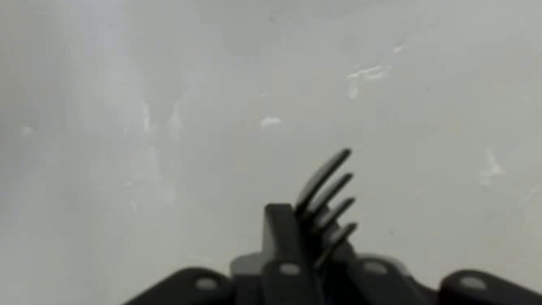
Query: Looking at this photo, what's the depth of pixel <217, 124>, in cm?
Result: About 27.0 cm
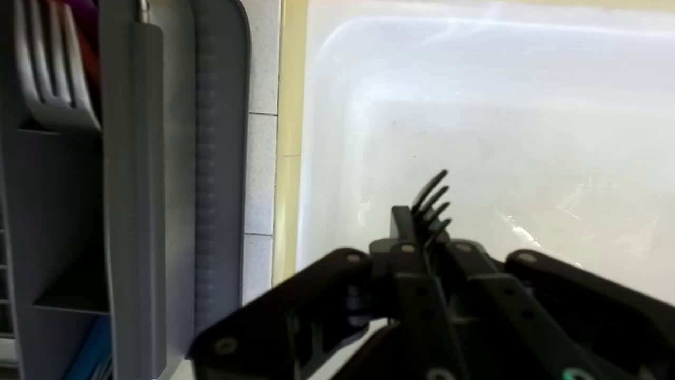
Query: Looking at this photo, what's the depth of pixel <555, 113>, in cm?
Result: About 49.6 cm
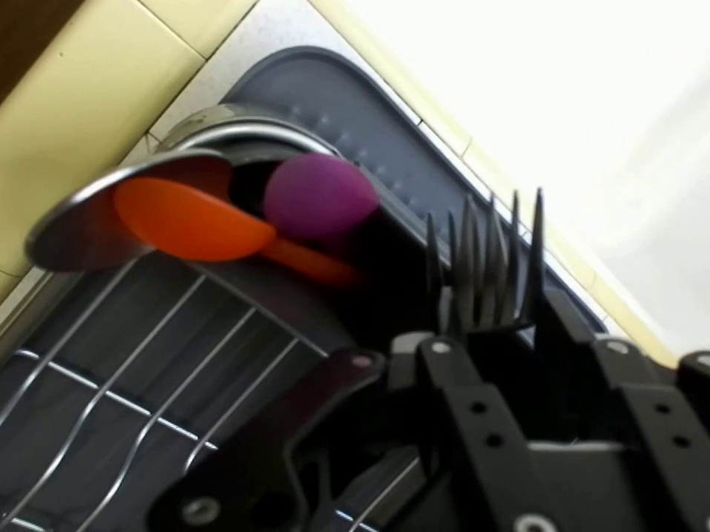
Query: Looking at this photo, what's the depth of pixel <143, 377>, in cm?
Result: About 30.0 cm
